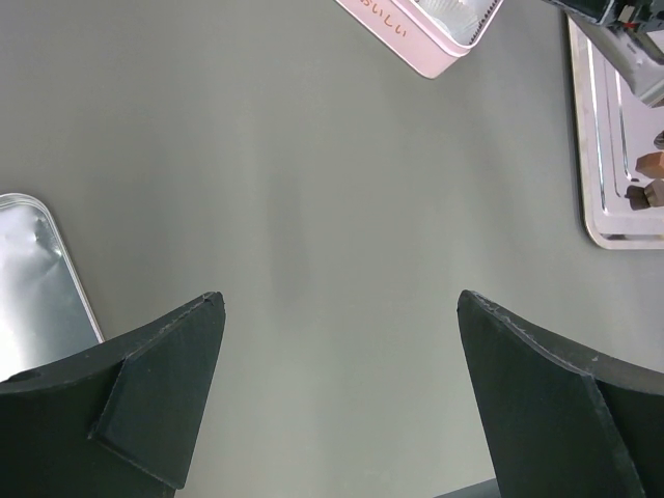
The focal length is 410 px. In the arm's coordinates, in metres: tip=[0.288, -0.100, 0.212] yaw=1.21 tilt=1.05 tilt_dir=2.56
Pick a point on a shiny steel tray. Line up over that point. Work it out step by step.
Shiny steel tray: at (47, 319)
Going straight down, the gripper lands at: (260, 305)
Offset right in the image ≈ -0.149 m
Offset up in the image ≈ -0.010 m
Image right, in the arm's axes = (cos(yaw), sin(yaw)) = (cos(1.21), sin(1.21)) = (0.353, 0.936)
Image up, in the arm's axes = (-sin(yaw), cos(yaw)) = (-0.936, 0.353)
Move = offset right × image right + offset up × image up = -0.149 × (0.353, 0.936) + (-0.010) × (-0.936, 0.353) = (-0.043, -0.143) m
New position = tip + move = (0.288, -0.100) + (-0.043, -0.143) = (0.245, -0.243) m
Length of the move = √((-0.043)² + (-0.143)²) = 0.149 m
Lined up to begin with (within 0.02 m)? 0.149 ≥ 0.02, so no
